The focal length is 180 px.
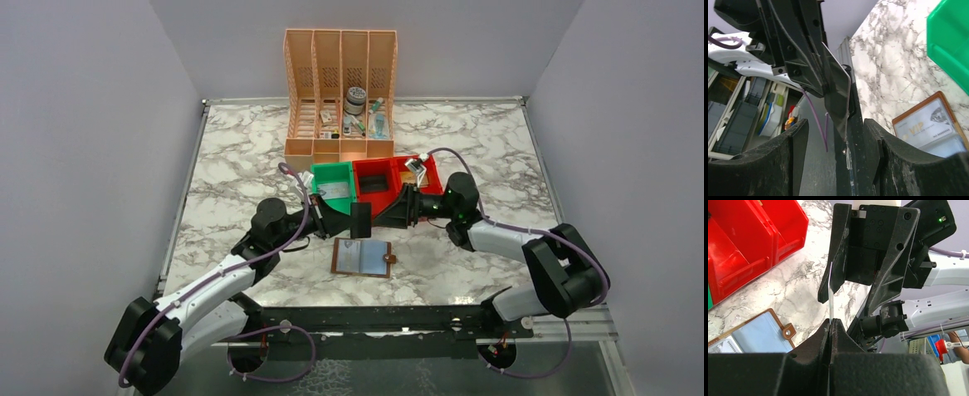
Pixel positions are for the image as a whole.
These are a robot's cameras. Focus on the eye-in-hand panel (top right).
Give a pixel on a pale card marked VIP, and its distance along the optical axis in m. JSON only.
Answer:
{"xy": [927, 122], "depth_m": 0.268}

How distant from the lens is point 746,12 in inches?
8.99

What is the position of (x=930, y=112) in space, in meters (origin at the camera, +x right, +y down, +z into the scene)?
(0.144, 0.023, 0.269)

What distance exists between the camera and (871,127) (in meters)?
0.115

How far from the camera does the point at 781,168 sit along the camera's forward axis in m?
0.080

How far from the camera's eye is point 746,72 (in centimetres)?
51.0

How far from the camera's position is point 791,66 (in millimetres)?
219

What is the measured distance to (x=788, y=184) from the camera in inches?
3.55

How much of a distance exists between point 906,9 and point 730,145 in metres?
1.994

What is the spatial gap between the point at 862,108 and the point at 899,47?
0.171 meters

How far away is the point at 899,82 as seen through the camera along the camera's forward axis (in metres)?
0.361

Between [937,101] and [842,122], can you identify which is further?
[937,101]

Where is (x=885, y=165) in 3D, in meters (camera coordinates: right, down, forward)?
(0.021, 0.029, 0.075)

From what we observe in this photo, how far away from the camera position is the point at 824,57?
179 mm

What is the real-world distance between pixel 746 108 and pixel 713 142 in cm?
51.3

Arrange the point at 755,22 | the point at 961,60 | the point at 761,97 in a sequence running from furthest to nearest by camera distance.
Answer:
the point at 761,97, the point at 961,60, the point at 755,22

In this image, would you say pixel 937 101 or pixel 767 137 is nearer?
pixel 937 101

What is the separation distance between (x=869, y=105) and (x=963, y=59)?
221 mm
